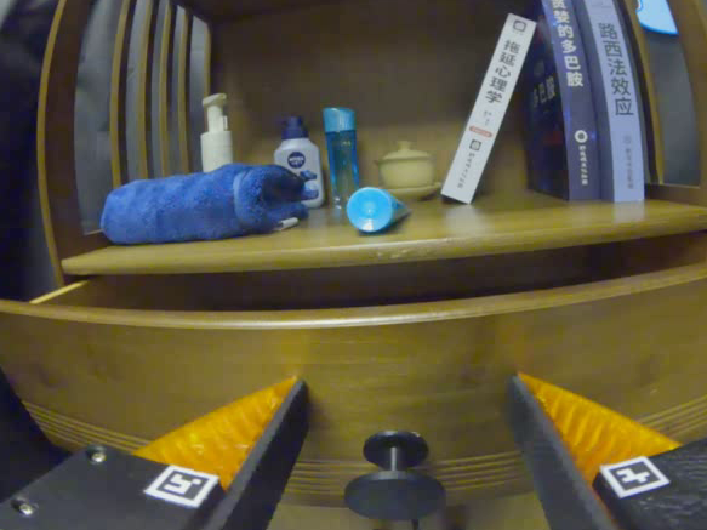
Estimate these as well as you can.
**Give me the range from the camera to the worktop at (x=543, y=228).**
Somewhere near 22.9 cm.

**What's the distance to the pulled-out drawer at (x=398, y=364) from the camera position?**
Roughly 14.6 cm.

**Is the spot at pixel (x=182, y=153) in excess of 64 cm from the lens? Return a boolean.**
False

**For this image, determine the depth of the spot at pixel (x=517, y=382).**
Somewhere near 13.4 cm.

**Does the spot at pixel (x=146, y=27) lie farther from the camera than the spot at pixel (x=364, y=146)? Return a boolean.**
False

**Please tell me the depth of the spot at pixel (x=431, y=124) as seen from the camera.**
The spot at pixel (x=431, y=124) sits about 52.7 cm away.

